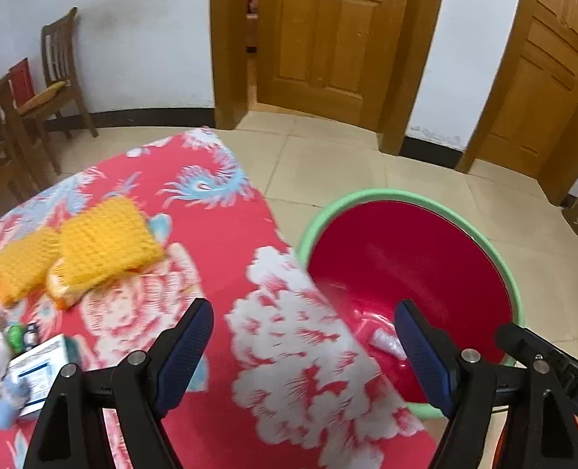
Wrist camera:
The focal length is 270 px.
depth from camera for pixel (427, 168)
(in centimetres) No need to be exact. Roughly 124 cm
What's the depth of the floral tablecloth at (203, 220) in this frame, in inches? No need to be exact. Roughly 9 in
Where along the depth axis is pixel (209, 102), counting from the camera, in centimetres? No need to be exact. Roughly 127 cm
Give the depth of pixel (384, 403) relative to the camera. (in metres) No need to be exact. Roughly 0.14 m
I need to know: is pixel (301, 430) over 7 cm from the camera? Yes
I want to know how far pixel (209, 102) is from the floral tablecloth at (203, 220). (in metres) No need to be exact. Roughly 1.29 m
